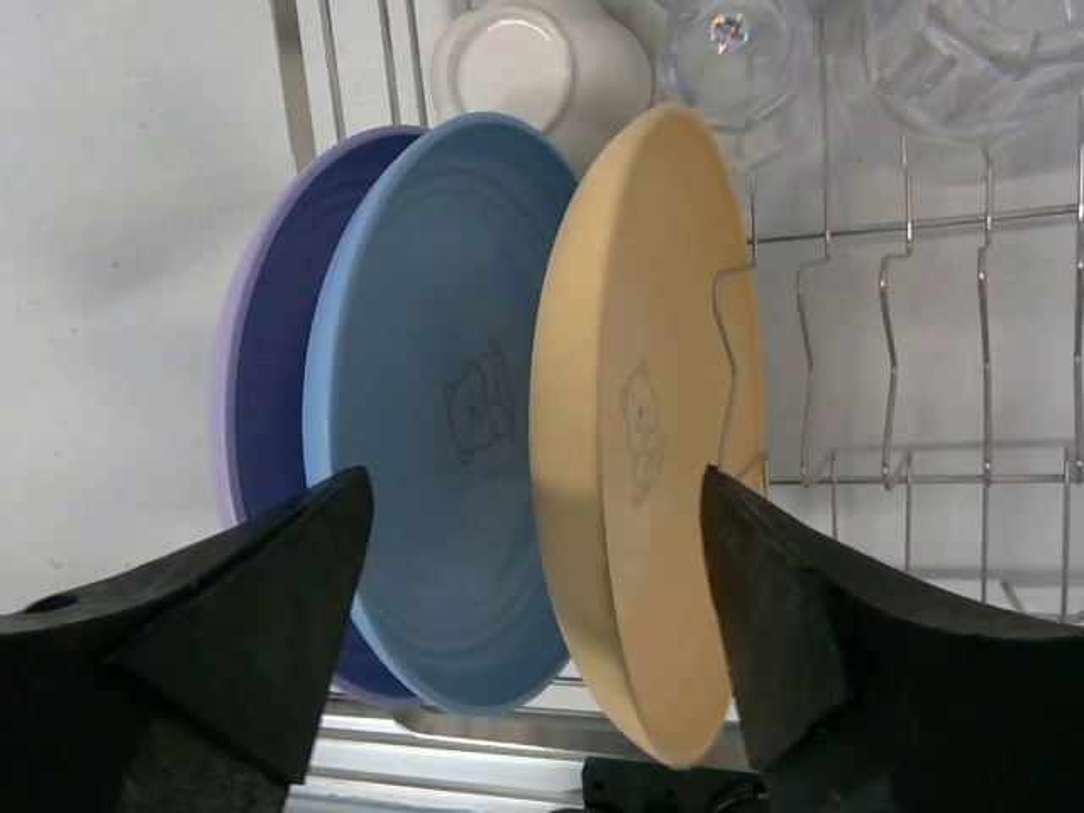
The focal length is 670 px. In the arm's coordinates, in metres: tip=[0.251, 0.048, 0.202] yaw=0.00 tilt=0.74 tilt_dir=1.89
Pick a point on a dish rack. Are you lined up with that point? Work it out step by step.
Dish rack: pixel (939, 300)
Going straight down, the gripper lands at: (532, 485)
Error right in the image ≈ 0.124 m
Error up in the image ≈ 0.038 m
Image right, in the arm's axes = (cos(yaw), sin(yaw)) = (cos(0.00), sin(0.00)) = (1.000, 0.000)
Image up, in the arm's axes = (-sin(yaw), cos(yaw)) = (0.000, 1.000)
Move = error right × image right + error up × image up = 0.124 × (1.000, 0.000) + 0.038 × (0.000, 1.000) = (0.124, 0.038) m
Goal = tip + move = (0.251, 0.048) + (0.124, 0.038) = (0.375, 0.086) m
Distance to move = √(0.124² + 0.038²) = 0.130 m
Lined up (within 0.02 m)? 0.130 ≥ 0.02, so no
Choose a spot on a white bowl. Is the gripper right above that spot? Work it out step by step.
White bowl: pixel (551, 63)
Going straight down, the gripper lands at: (532, 485)
Error right in the image ≈ -0.034 m, ignoring height (the point only appears right of the landing spot because of the viewpoint)
Error up in the image ≈ 0.128 m
Image right, in the arm's axes = (cos(yaw), sin(yaw)) = (cos(0.00), sin(0.00)) = (1.000, 0.000)
Image up, in the arm's axes = (-sin(yaw), cos(yaw)) = (0.000, 1.000)
Move = error right × image right + error up × image up = -0.034 × (1.000, 0.000) + 0.128 × (0.000, 1.000) = (-0.034, 0.128) m
Goal = tip + move = (0.251, 0.048) + (-0.034, 0.128) = (0.217, 0.176) m
Distance to move = √((-0.034)² + 0.128²) = 0.132 m
Lined up (within 0.02 m)? 0.132 ≥ 0.02, so no
